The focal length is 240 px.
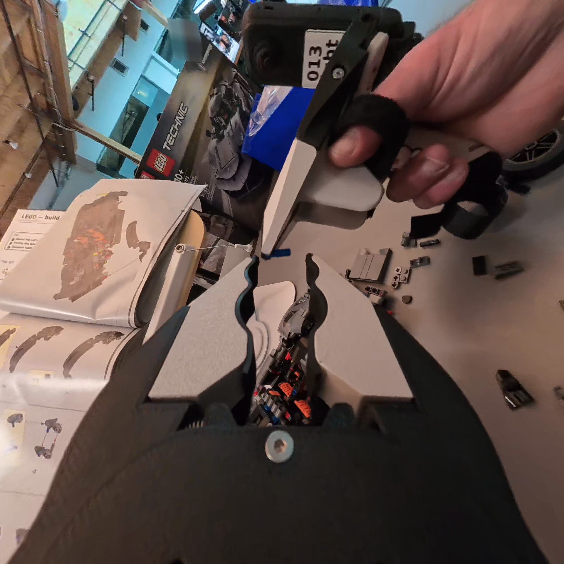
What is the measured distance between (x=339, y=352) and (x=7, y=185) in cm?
728.4

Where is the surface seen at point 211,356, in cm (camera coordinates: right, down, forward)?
(-2.2, 2.3, 7.3)

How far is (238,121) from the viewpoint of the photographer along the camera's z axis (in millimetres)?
557

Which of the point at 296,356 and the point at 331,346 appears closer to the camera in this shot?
the point at 331,346

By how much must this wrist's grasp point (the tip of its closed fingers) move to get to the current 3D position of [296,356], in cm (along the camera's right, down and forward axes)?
(1.6, 9.9, 11.3)

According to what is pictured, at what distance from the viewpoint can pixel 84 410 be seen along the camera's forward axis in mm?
241

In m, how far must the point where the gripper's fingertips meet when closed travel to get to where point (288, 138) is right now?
0.44

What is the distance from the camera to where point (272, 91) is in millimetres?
441

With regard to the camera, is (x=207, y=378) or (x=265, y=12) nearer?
(x=207, y=378)

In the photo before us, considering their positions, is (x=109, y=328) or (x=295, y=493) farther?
(x=109, y=328)

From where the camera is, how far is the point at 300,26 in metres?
0.16

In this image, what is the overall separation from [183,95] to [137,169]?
7.81 inches

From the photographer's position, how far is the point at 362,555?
0.120ft

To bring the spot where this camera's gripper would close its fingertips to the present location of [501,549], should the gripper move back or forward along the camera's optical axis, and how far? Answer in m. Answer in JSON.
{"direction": "back", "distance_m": 0.114}

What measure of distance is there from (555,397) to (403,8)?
0.60 meters

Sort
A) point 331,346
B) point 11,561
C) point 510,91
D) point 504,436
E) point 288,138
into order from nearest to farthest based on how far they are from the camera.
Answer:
point 11,561
point 331,346
point 510,91
point 504,436
point 288,138

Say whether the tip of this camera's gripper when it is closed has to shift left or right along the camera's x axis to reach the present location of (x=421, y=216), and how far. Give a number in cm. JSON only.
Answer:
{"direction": "right", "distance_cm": 11.2}

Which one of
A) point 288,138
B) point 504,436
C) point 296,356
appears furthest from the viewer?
point 288,138

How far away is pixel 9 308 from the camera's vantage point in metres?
0.29

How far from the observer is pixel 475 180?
155mm

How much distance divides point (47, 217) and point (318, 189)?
0.45 m

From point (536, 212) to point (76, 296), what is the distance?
457 mm

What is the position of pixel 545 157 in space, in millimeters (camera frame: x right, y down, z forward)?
(195, -92, 175)

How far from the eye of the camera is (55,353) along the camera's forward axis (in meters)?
0.26

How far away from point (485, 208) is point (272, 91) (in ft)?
1.44

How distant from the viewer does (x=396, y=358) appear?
72 mm

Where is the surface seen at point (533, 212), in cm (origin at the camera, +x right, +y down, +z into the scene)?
(19.3, -5.4, 18.2)
